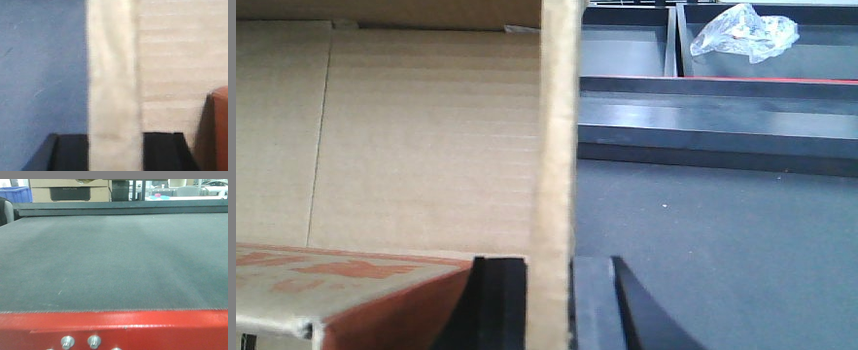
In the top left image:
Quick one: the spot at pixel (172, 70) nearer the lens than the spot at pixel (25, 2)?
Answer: Yes.
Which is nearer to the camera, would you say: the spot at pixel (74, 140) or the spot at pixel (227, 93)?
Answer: The spot at pixel (74, 140).
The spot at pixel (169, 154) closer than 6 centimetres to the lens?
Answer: No.
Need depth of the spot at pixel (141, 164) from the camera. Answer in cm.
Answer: 7.9 centimetres.
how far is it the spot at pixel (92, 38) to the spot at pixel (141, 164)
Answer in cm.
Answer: 2.4 centimetres.
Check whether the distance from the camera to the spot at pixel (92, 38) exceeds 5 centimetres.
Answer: Yes.
